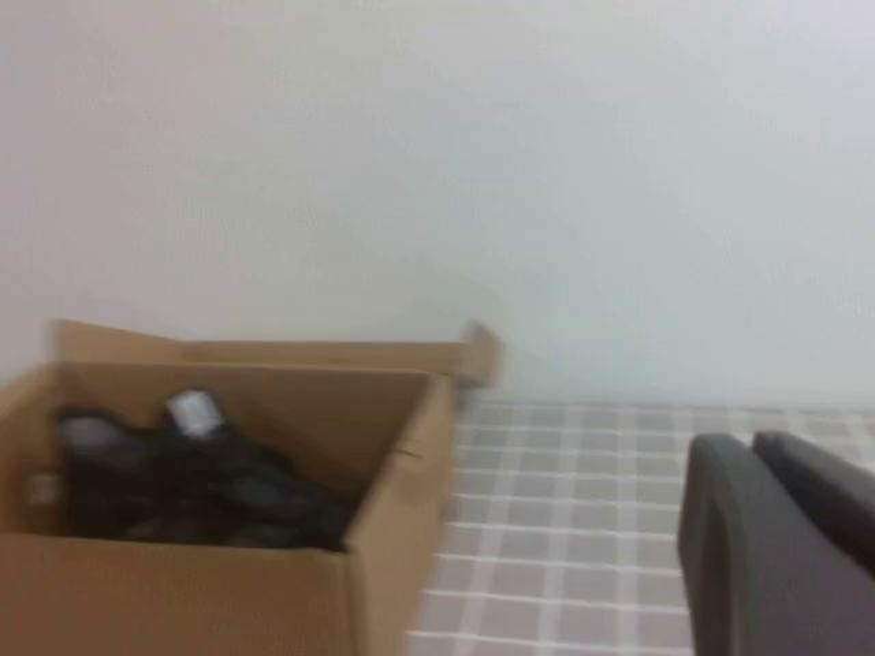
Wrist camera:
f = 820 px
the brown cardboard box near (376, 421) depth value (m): 0.60
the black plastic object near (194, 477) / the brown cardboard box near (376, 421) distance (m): 0.13
